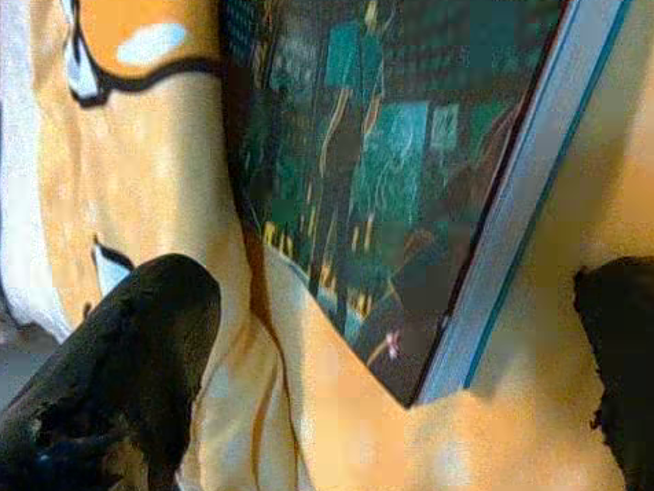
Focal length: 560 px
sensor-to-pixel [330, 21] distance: 5.1 inches
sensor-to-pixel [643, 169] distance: 3.4 inches
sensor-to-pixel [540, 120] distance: 3.4 inches
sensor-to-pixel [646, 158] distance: 3.4 inches
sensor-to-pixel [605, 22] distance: 3.2 inches
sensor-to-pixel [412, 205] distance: 4.2 inches
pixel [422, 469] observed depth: 5.0 inches
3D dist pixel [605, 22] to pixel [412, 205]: 1.8 inches
